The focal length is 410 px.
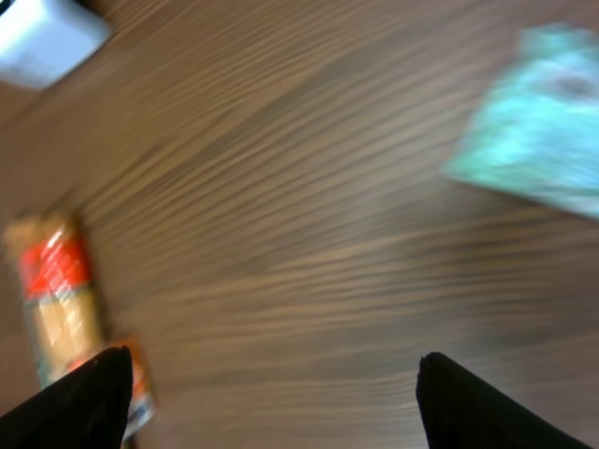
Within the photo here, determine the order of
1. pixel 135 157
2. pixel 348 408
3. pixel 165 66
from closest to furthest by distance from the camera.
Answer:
pixel 348 408, pixel 165 66, pixel 135 157

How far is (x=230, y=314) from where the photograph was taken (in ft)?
1.036

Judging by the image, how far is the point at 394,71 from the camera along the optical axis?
9.94 inches

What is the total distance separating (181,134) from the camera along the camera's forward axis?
0.314 m

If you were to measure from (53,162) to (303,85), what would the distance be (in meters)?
0.257

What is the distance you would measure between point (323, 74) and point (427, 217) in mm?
115

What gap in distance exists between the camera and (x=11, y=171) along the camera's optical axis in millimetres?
392

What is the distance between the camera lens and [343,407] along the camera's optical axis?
0.290 meters

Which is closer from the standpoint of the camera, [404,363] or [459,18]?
[459,18]

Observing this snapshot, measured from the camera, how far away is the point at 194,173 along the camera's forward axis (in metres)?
0.313

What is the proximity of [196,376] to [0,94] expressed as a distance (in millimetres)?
339

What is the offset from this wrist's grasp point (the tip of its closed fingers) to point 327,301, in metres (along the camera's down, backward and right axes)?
(0.019, -0.191, 0.025)

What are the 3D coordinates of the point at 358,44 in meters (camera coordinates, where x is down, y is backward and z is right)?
(-0.115, -0.258, 0.037)

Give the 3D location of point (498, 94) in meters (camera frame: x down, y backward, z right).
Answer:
(-0.074, -0.234, 0.112)

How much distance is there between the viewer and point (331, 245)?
28.0 cm

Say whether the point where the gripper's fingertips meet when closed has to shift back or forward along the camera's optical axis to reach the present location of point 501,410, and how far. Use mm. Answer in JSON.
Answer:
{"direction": "back", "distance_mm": 29}

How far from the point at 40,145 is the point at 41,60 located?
0.277ft

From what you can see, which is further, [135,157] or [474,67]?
[135,157]

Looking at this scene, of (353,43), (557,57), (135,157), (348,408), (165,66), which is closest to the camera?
(557,57)

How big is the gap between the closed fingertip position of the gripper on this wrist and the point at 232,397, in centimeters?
25.6

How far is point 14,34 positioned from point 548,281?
1.320ft

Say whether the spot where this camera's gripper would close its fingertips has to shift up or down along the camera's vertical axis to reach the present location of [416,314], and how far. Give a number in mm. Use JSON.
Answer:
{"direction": "down", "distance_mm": 24}

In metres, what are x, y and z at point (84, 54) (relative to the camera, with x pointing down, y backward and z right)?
(-0.147, -0.335, -0.185)

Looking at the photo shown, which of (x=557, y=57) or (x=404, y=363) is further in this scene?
(x=404, y=363)

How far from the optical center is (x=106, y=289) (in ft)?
1.186

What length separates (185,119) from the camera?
31.1cm

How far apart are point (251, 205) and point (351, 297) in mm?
97
